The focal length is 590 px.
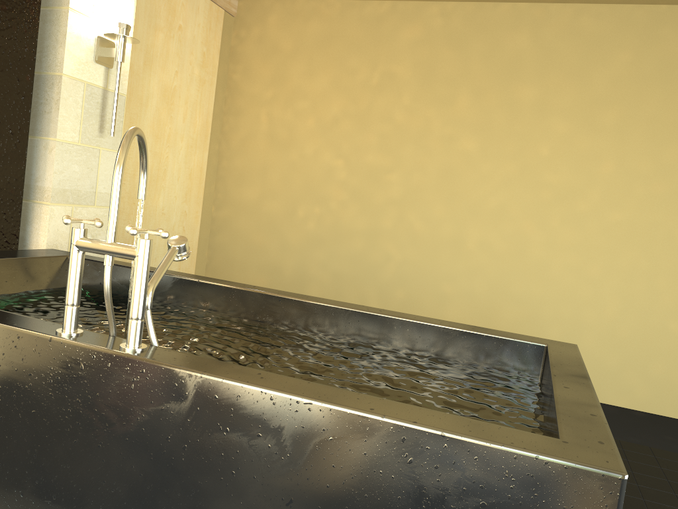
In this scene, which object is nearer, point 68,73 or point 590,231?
point 68,73

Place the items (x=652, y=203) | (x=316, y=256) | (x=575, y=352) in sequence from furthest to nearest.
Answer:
1. (x=316, y=256)
2. (x=652, y=203)
3. (x=575, y=352)

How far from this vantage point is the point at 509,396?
1.61 m

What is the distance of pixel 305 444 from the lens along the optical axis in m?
1.04

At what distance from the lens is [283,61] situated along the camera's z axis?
4.67 meters

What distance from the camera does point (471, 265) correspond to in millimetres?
4243

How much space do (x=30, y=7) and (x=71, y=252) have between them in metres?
1.90

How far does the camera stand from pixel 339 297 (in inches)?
180

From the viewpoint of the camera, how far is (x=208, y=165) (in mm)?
4739

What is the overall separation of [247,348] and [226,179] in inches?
129

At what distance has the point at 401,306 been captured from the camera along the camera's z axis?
4.41 meters

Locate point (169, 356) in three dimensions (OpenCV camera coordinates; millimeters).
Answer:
(-339, 222, 1172)

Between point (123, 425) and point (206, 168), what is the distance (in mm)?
3753

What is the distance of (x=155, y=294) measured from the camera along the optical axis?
2.27m

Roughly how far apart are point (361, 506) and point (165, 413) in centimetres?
41

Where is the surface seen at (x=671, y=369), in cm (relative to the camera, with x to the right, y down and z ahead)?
(218, 81, 385)

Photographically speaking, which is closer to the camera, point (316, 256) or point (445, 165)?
point (445, 165)

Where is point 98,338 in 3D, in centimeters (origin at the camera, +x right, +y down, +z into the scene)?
(-51, 20, 124)

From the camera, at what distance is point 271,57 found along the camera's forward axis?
185 inches

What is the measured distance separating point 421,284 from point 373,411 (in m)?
3.39

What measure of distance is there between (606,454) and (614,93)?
140 inches

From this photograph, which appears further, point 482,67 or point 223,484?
point 482,67

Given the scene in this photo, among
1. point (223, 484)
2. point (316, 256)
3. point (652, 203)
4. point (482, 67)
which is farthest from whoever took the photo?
point (316, 256)
